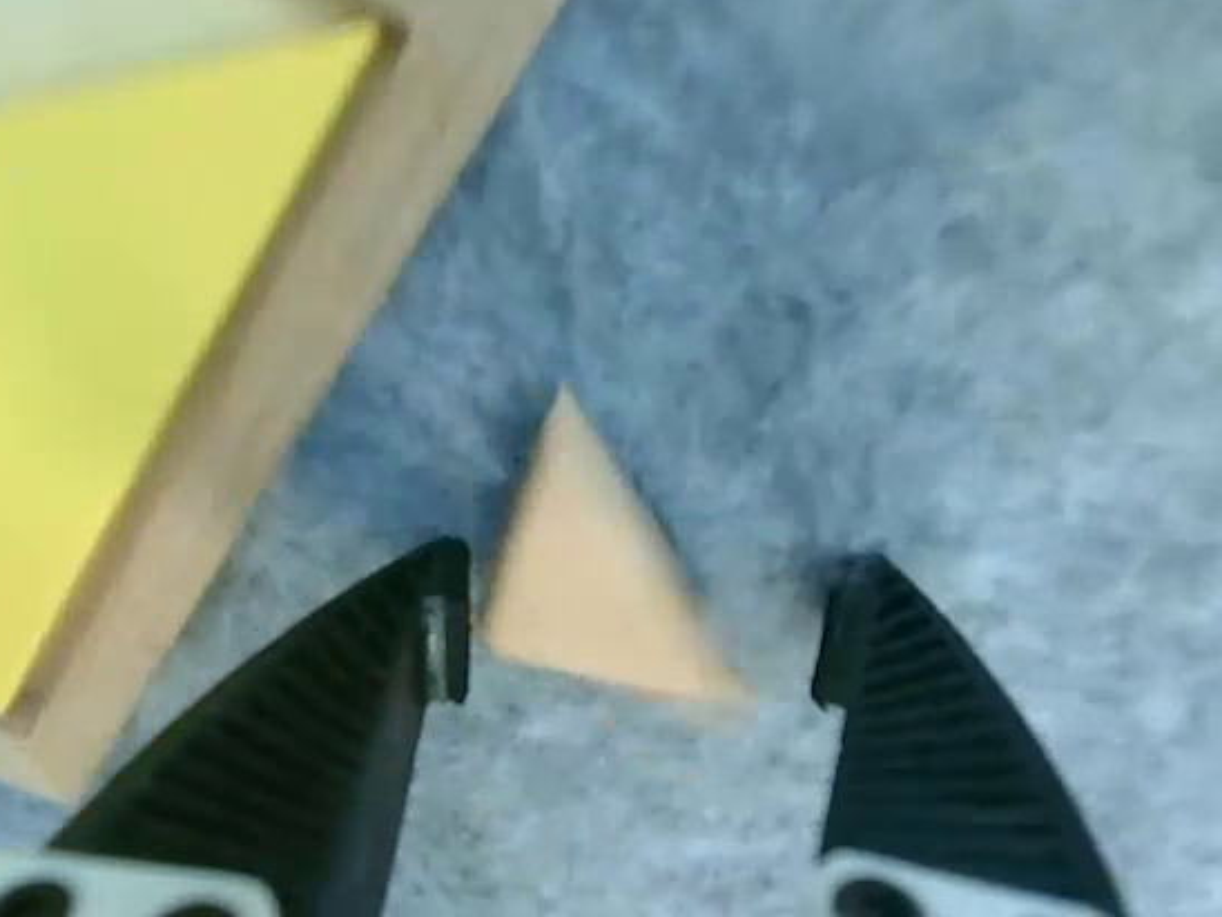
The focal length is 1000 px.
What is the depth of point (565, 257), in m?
0.104
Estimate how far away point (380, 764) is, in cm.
9.4
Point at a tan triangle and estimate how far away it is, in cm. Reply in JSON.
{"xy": [594, 572], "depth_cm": 10.6}
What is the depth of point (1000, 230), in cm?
10.0
